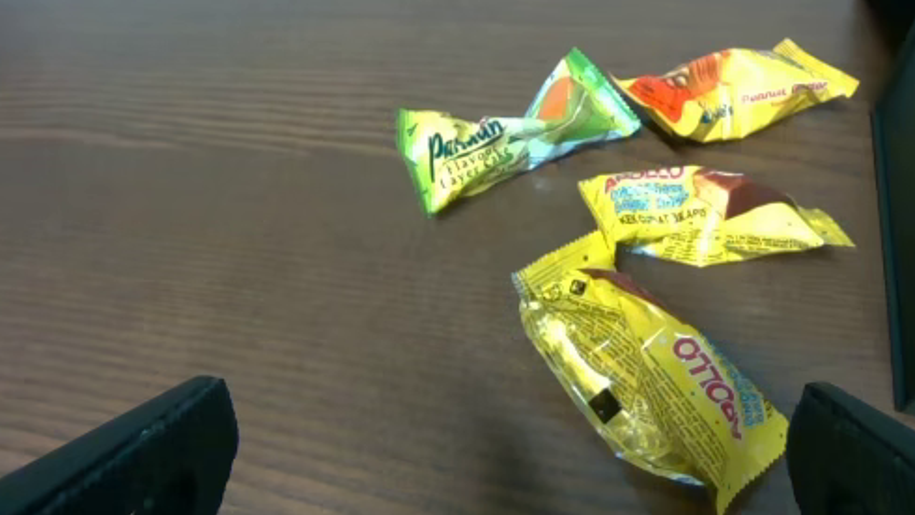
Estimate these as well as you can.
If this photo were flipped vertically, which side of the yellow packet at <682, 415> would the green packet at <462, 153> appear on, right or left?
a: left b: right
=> a
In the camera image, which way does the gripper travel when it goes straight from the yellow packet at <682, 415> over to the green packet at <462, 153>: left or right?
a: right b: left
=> b
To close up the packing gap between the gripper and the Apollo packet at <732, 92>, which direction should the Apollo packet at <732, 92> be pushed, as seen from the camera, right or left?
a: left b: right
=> a
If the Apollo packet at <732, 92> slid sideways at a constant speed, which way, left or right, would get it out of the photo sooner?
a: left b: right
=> b
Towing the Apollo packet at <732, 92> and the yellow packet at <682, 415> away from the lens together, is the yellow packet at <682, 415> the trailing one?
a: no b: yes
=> b
